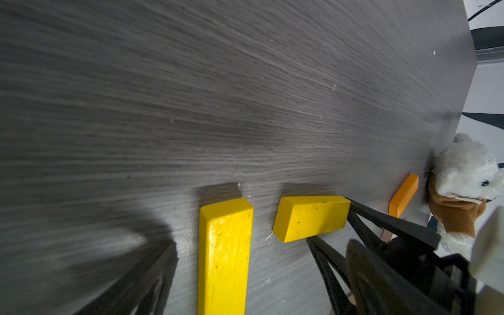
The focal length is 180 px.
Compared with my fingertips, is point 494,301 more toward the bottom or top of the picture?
bottom
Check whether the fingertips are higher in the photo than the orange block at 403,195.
no
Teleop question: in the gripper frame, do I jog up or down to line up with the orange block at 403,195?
down
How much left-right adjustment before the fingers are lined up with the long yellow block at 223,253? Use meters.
left 0.019
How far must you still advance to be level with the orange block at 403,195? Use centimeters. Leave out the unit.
17.8
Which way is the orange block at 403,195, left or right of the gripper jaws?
right
